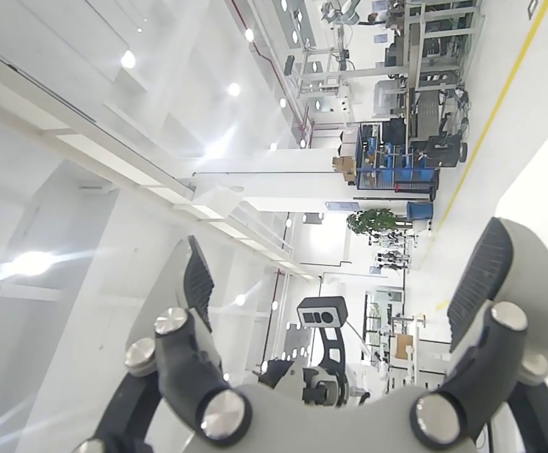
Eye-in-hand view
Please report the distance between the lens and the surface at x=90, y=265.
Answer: approximately 4.85 m
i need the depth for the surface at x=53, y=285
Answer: approximately 4.61 m
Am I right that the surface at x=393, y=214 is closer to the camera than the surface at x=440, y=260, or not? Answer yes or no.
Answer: no
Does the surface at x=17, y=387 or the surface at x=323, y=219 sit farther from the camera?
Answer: the surface at x=323, y=219
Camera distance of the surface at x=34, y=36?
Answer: approximately 3.86 m
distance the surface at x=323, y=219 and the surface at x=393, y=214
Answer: approximately 2.21 m
